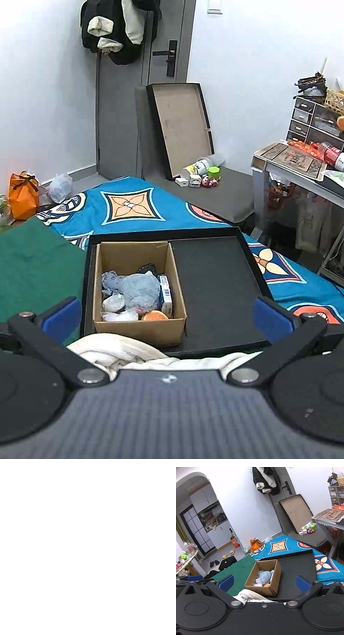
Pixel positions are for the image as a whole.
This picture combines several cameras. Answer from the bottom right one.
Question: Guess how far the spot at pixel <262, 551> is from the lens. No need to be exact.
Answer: That's 0.92 m.

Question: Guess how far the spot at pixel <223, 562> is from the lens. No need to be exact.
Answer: That's 1.61 m.

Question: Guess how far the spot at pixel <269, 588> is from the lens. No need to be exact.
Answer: That's 0.43 m.

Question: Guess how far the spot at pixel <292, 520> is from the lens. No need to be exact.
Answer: That's 0.99 m.

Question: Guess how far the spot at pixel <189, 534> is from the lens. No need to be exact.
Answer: That's 2.79 m.

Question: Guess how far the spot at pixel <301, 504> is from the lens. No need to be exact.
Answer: That's 1.01 m.

